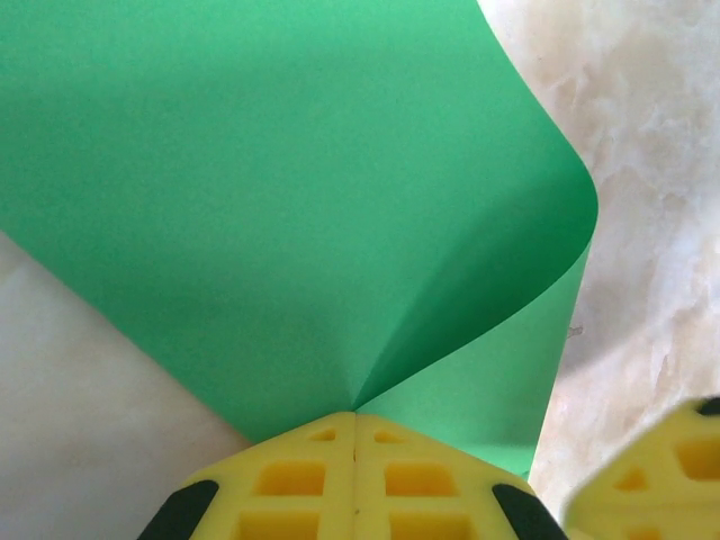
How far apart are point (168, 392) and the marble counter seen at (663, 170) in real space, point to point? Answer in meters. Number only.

0.165

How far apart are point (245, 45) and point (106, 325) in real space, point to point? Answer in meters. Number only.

0.049

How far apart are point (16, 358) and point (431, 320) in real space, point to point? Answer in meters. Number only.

0.077

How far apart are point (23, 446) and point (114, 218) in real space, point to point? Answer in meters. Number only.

0.036

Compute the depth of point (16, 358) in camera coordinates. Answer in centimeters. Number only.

6.2

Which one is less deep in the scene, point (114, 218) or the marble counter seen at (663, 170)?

point (114, 218)

